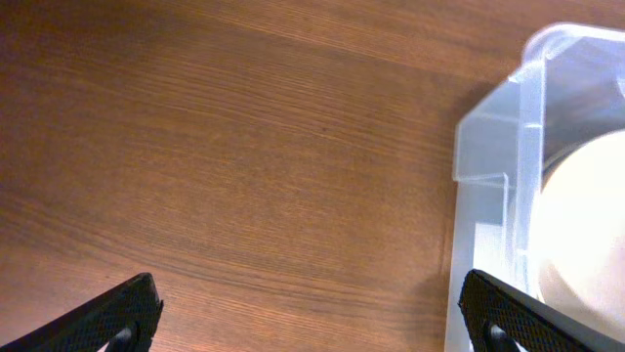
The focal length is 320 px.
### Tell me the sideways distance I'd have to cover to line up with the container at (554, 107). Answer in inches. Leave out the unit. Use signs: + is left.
-9.0

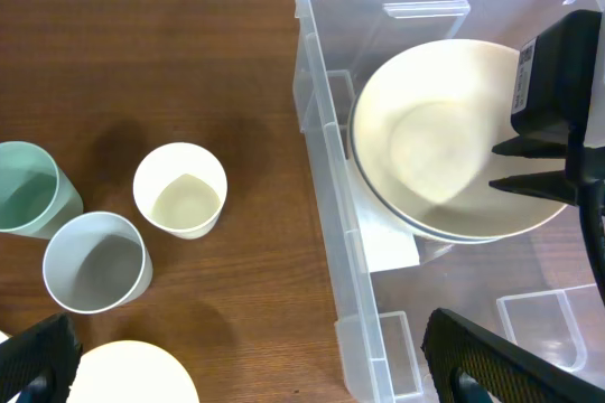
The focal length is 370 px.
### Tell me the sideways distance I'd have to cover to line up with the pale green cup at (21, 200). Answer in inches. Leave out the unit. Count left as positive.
+9.0

